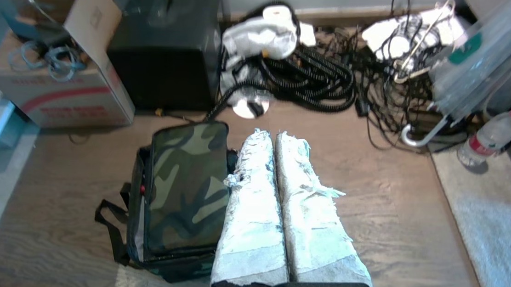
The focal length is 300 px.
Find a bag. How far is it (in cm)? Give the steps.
Position in the image: (175, 195)
Opposite edges: (145, 269), (183, 125)
Size in the image = sqrt((183 - 145)^2 + (269 - 125)^2) = 149 px
Real size ≈ 31.5 cm
Distance from the camera = focal length * real size / size in the image = 300 * 31.5 / 149 = 63.4 cm
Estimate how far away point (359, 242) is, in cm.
68.7
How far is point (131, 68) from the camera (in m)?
0.765
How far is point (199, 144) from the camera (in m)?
0.654
